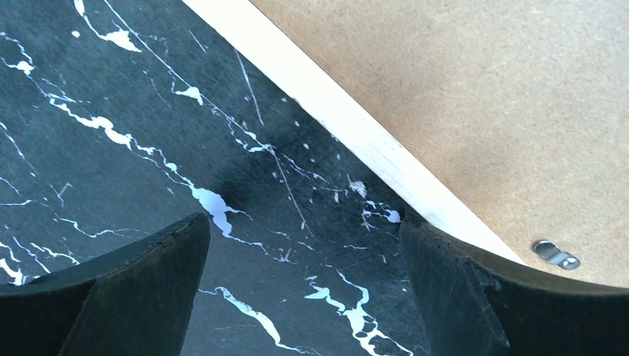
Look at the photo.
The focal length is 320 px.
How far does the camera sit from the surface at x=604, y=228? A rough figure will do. The surface at x=604, y=228 sits about 14cm away.
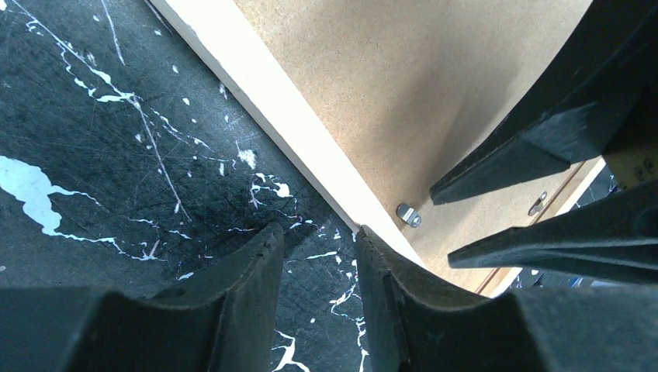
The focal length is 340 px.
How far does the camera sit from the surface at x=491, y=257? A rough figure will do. The surface at x=491, y=257 sits about 14cm away.
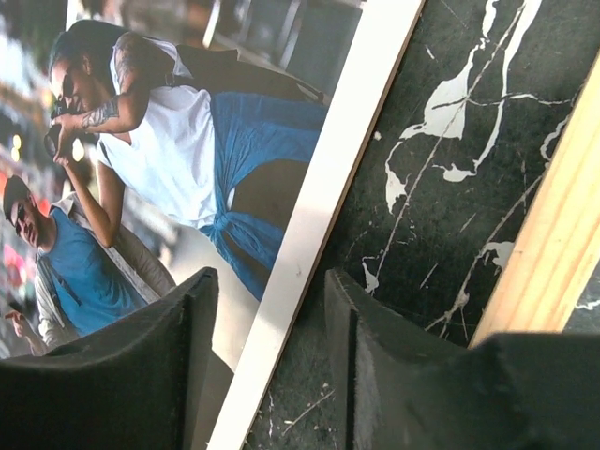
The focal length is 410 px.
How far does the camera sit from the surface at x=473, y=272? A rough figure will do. The surface at x=473, y=272 sits about 13cm away.
